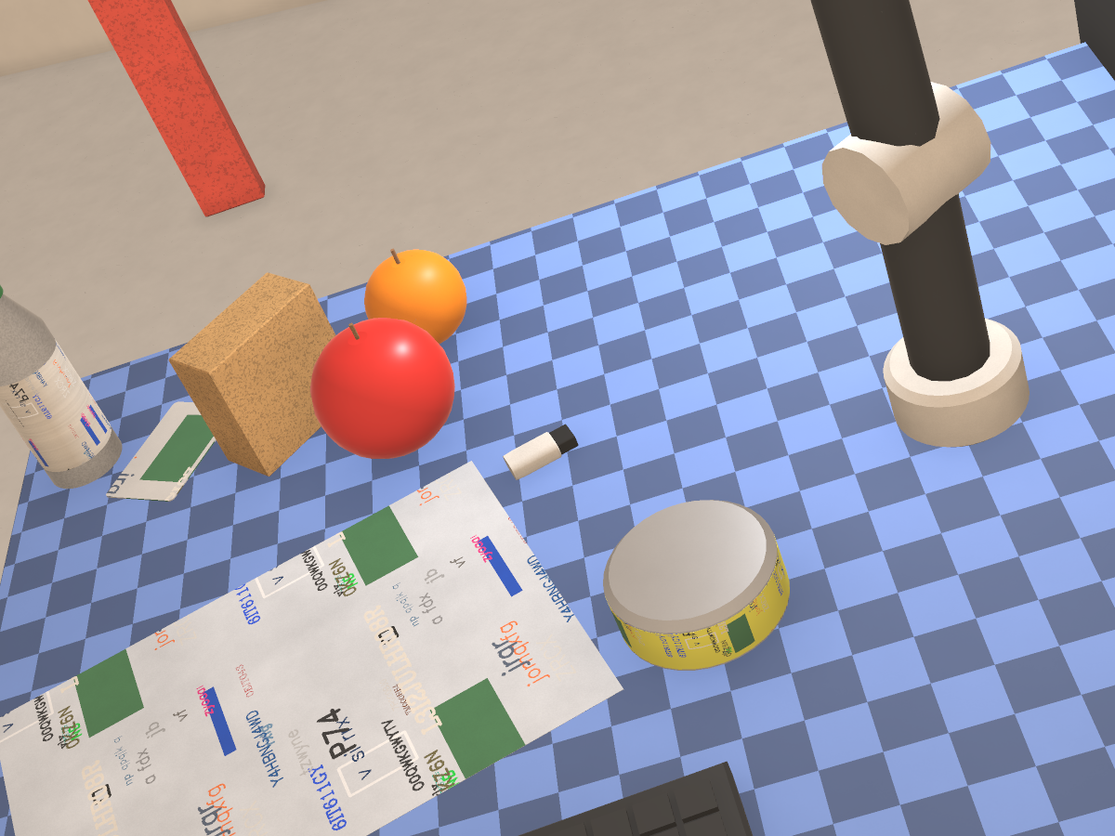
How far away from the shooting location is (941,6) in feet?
9.55

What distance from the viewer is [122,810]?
0.86m

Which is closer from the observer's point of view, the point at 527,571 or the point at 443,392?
the point at 527,571

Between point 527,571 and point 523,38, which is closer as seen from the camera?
point 527,571

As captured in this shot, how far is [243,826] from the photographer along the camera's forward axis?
2.721ft

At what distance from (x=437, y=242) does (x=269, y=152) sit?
595 mm

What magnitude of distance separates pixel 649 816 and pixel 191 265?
2468 millimetres

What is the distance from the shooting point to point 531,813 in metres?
0.78

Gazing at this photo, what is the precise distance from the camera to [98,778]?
0.89m

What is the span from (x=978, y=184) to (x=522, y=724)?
0.44 m

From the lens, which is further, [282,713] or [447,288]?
[447,288]

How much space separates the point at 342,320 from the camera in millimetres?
1134

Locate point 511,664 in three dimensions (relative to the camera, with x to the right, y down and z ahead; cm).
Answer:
(-2.3, 12.1, 85.3)

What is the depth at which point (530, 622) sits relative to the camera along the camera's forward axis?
870mm

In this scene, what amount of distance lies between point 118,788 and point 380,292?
0.33 meters

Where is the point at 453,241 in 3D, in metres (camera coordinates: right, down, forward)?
(-0.170, -0.290, 2.849)

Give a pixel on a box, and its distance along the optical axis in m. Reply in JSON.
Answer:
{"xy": [258, 372], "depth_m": 1.007}

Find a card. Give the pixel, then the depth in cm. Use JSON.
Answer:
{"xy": [165, 457], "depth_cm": 108.0}

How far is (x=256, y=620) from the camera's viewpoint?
93.8 cm
